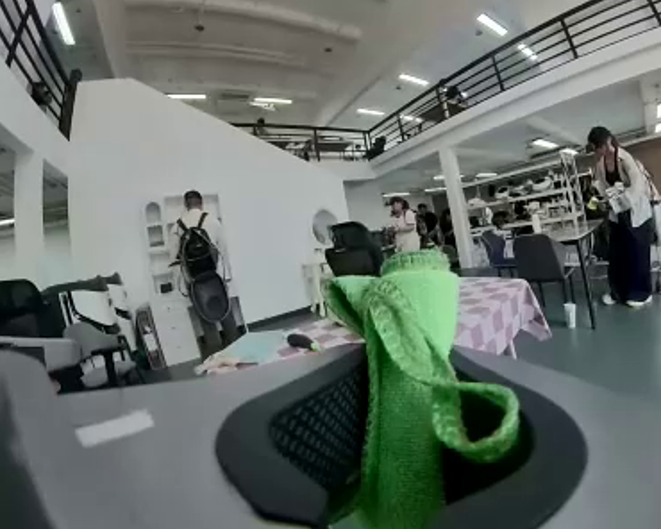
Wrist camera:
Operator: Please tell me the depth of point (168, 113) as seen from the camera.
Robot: 10.7 ft.
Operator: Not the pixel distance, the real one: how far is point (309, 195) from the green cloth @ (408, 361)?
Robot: 14.4 ft.
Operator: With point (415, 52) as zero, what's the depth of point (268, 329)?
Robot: -3.3 ft.
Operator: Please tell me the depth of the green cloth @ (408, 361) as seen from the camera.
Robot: 0.3 ft.
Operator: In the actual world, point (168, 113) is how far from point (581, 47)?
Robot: 18.9 ft.
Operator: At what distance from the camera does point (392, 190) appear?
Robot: 22.6 ft.
